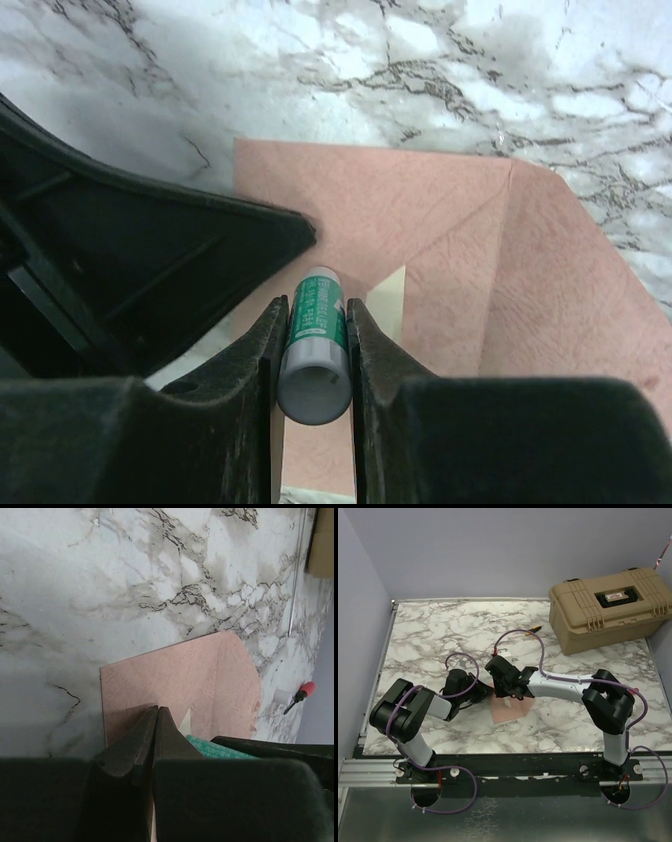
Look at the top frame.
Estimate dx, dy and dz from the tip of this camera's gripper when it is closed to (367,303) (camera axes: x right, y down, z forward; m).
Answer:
(0.018, 0.001, 0.026)

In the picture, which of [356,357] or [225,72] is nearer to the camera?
[356,357]

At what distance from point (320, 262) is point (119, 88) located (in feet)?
0.366

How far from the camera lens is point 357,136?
6.34 inches

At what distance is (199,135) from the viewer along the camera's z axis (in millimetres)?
170

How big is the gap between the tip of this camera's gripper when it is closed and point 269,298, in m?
0.041

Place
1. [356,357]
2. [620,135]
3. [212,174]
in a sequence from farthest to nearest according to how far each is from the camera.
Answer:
1. [212,174]
2. [620,135]
3. [356,357]

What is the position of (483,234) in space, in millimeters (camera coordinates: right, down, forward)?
(57, -8, 162)

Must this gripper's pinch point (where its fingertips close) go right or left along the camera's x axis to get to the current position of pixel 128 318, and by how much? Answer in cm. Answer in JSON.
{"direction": "left", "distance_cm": 6.1}

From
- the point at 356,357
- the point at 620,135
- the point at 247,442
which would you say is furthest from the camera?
the point at 620,135

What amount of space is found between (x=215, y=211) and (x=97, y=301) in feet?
0.150

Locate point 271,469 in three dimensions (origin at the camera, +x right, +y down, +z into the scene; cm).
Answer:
(-1.6, 5.1, 9.8)

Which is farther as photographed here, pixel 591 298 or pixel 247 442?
pixel 591 298

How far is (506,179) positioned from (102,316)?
14.6cm

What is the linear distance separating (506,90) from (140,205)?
133 millimetres

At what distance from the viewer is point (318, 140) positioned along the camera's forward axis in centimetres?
16.3

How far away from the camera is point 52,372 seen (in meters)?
0.113

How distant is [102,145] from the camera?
0.178 meters

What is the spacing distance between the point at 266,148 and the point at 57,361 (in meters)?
0.103

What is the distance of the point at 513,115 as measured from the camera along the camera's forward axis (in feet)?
0.494

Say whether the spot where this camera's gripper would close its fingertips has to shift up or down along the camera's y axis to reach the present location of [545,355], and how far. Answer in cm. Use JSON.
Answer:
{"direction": "down", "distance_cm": 2.2}

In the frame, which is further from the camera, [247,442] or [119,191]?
[119,191]

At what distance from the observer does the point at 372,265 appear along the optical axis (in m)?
0.171

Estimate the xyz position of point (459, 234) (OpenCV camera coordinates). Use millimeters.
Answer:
(48, -8, 163)

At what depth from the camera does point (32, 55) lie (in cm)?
17.3

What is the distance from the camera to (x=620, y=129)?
146 millimetres

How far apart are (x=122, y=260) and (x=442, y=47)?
0.132 m
